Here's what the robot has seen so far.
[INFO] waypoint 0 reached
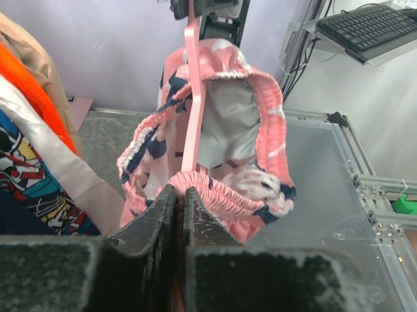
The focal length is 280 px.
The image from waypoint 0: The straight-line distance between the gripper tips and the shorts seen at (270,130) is 0.122 meters.
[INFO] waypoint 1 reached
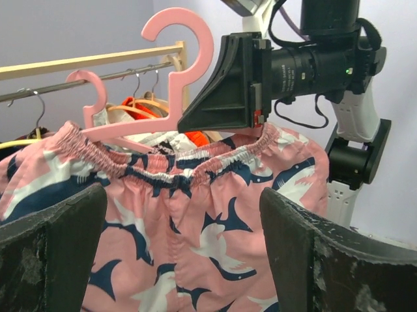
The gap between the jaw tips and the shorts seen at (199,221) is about 0.227 meters.
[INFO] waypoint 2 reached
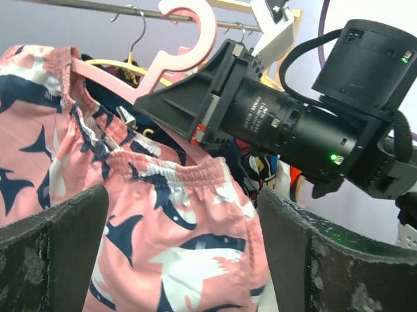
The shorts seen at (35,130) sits 0.278 meters from the gripper's fingertips.
